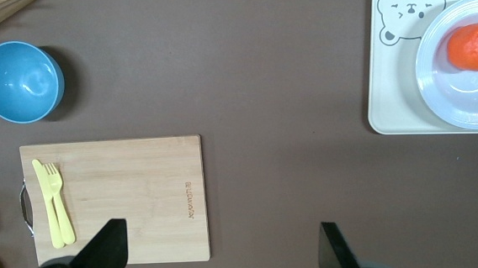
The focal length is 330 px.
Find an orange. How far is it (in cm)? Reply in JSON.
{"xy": [475, 44], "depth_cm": 49.9}
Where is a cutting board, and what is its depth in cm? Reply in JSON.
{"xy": [143, 181], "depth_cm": 58.9}
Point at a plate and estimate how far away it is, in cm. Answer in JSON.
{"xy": [470, 100], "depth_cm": 56.5}
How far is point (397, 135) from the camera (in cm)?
58.0
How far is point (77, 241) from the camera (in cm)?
60.8
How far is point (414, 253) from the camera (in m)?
0.604
